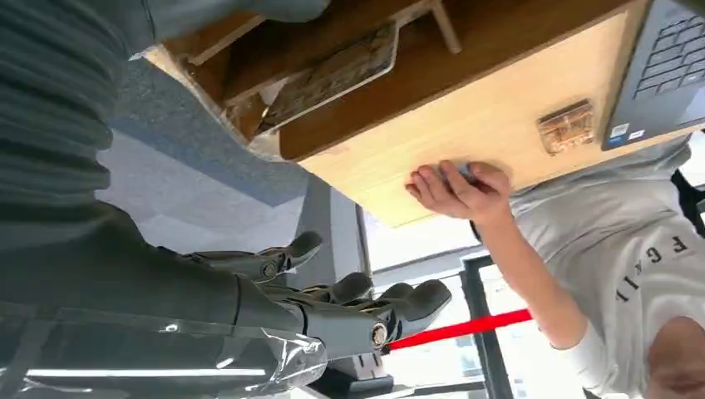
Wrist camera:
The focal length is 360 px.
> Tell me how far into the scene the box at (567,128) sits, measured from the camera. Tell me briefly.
From the viewpoint of this photo, the box at (567,128) is 42.3 centimeters away.
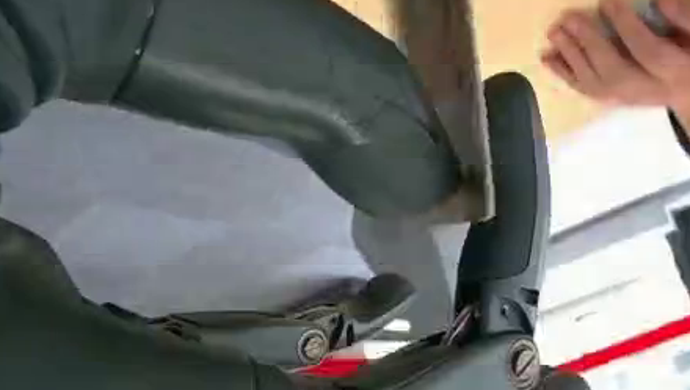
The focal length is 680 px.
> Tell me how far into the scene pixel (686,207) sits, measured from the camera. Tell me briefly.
From the viewpoint of this photo, pixel (686,207) is 324.4 centimeters away.
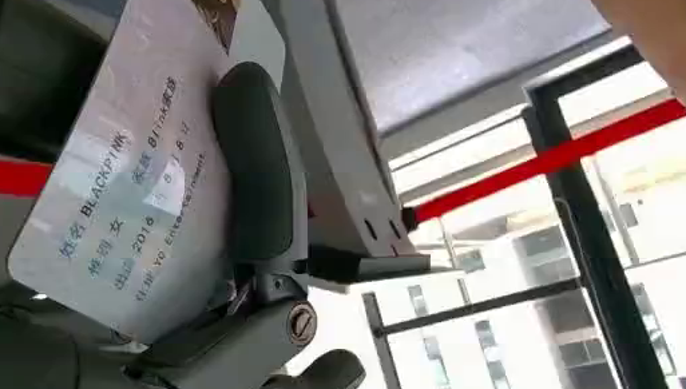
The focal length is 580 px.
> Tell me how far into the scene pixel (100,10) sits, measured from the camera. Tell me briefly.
From the viewpoint of this photo, pixel (100,10) is 167.7 centimeters away.
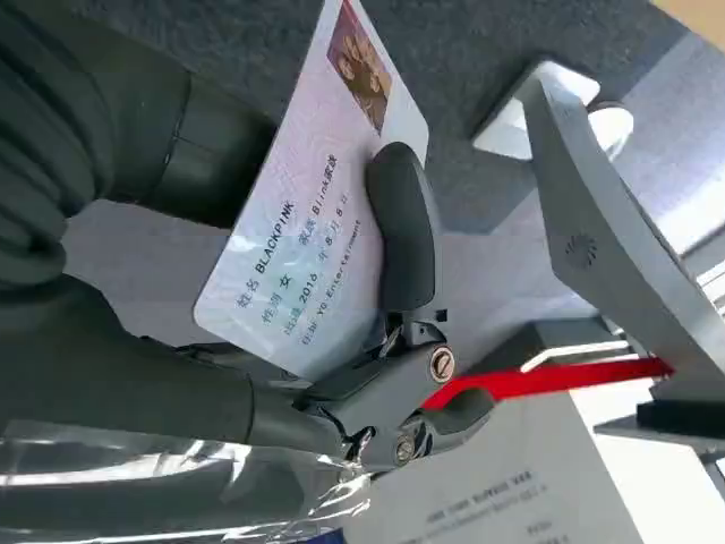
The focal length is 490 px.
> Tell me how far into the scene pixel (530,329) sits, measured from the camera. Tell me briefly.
From the viewpoint of this photo, pixel (530,329) is 313.0 centimeters away.
